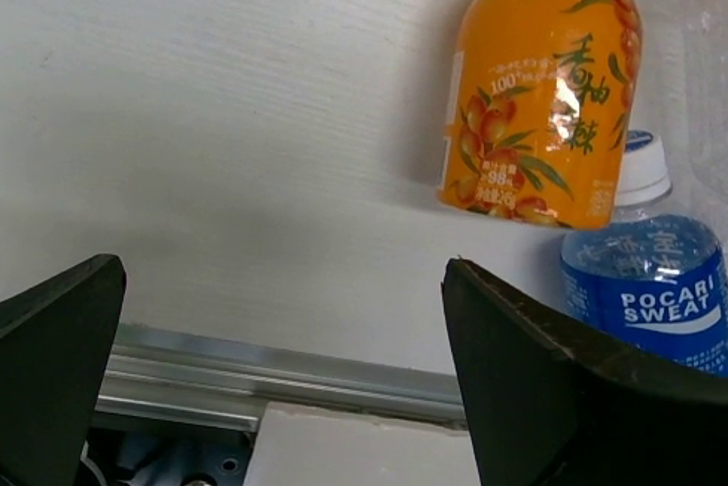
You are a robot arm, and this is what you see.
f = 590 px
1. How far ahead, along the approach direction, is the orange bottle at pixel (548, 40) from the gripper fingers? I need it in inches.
Roughly 2.9 inches.
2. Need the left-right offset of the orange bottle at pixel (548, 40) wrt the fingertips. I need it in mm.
About 83 millimeters to the right, I think.
